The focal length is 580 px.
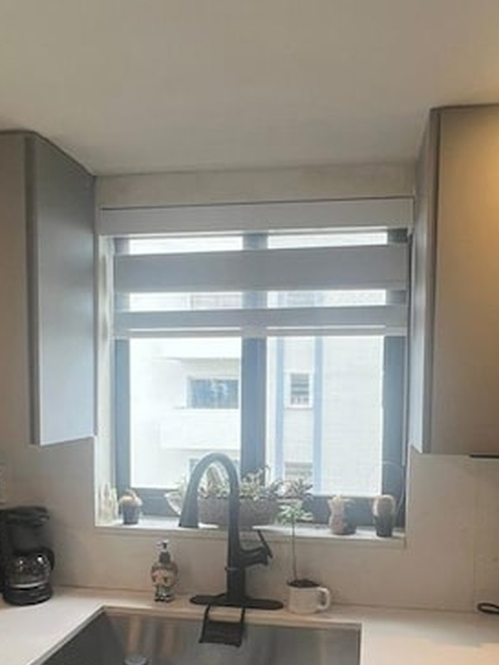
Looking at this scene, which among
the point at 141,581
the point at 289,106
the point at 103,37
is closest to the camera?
the point at 103,37

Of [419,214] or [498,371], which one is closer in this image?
[498,371]

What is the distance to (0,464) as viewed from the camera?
1907 millimetres

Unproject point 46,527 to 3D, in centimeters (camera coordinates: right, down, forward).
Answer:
(-65, 65, 180)

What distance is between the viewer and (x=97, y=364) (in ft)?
6.37

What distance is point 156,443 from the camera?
2017mm

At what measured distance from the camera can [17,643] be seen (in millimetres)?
1377

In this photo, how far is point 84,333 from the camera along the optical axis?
6.09ft

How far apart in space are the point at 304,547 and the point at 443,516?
43cm

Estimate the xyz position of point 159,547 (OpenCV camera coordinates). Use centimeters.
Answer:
(-29, 71, 178)

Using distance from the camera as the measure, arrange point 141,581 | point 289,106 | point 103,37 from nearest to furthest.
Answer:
point 103,37, point 289,106, point 141,581

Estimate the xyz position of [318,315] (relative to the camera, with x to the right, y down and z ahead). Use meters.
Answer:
(0.22, -0.03, 1.86)

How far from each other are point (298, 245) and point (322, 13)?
2.78 ft

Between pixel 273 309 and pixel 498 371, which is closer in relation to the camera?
pixel 498 371

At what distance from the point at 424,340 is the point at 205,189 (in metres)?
0.89

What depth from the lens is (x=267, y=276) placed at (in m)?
1.89

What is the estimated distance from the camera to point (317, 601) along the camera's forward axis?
1.59 metres

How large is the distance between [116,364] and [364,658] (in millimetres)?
1255

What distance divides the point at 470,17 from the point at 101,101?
32.6 inches

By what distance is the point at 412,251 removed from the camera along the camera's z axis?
5.88 ft

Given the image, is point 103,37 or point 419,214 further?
point 419,214

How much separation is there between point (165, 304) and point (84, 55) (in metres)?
0.84

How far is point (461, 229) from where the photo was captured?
1.41 meters
